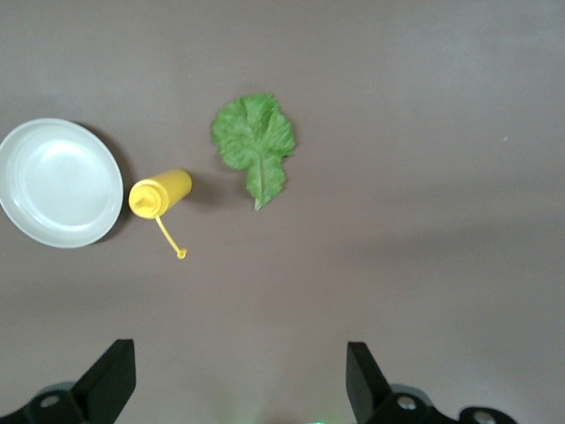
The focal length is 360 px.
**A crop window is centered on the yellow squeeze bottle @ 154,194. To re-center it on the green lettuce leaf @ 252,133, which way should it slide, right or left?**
Right

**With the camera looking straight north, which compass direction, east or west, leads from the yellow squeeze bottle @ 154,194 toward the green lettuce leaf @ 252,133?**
East

